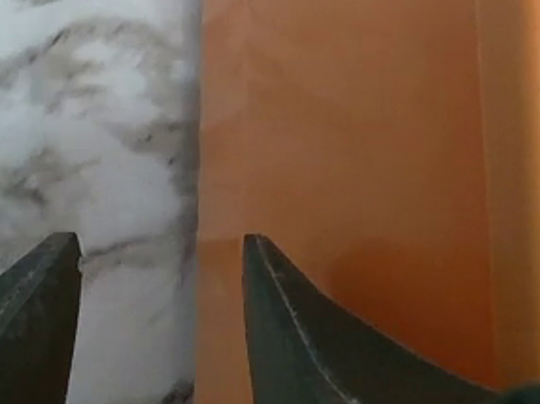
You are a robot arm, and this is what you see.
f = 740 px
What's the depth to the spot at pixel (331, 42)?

It's 16.0 centimeters away.

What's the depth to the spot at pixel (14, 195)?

It's 22.0 centimeters away.

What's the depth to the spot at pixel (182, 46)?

It's 25.2 centimeters away.

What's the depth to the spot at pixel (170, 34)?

It's 25.0 centimeters away.

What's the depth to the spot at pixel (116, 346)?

It's 23.3 centimeters away.

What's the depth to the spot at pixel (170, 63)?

It's 24.9 centimeters away.

